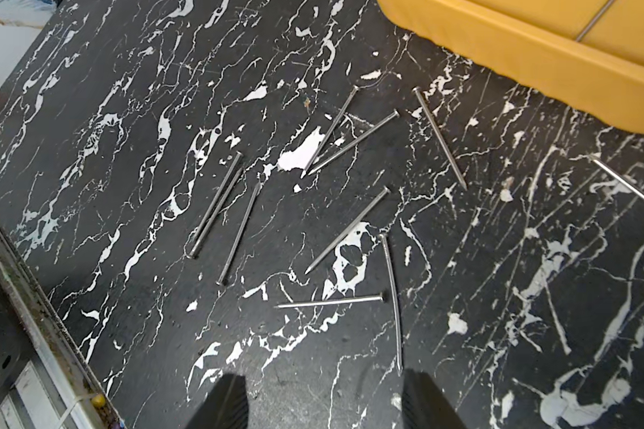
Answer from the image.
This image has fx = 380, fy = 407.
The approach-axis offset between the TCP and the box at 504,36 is 142 mm.
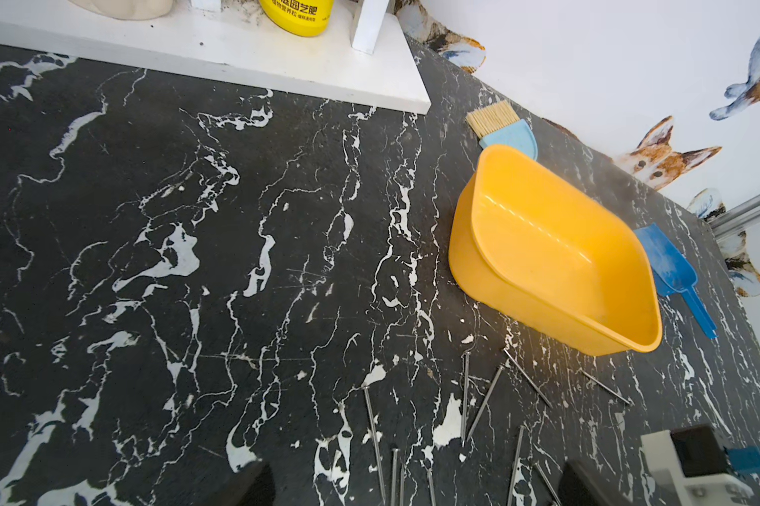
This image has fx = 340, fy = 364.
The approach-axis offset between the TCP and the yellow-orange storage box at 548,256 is 323 mm.
